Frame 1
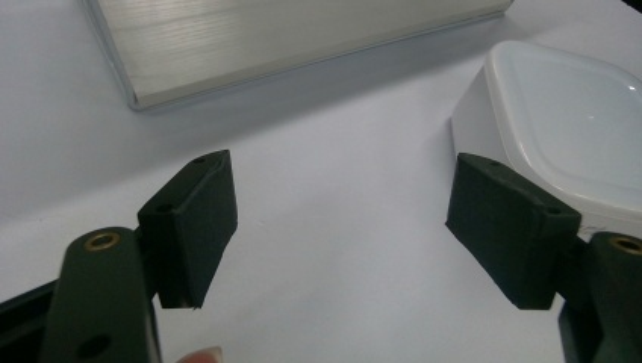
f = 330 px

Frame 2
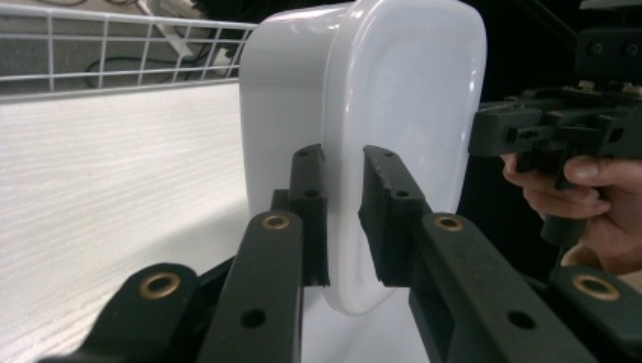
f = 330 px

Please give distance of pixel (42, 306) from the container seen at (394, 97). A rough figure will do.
33 cm
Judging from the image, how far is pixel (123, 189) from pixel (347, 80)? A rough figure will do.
34 cm
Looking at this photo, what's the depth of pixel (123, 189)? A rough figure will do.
36 cm
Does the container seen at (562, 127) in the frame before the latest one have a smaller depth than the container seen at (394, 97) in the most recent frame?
no
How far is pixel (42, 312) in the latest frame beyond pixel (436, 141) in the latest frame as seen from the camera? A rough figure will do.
8 cm
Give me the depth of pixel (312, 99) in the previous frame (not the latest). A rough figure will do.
24 cm
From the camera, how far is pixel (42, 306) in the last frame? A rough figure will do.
27 cm
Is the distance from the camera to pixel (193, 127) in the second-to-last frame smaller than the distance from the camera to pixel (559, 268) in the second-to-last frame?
no
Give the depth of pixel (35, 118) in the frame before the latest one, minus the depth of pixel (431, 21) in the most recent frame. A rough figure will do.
5 cm
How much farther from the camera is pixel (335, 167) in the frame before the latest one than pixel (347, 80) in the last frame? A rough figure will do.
11 cm
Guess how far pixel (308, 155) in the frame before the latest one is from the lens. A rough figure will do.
22 cm
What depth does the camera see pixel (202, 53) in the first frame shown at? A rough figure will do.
23 cm
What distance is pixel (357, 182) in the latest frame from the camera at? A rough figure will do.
12 cm
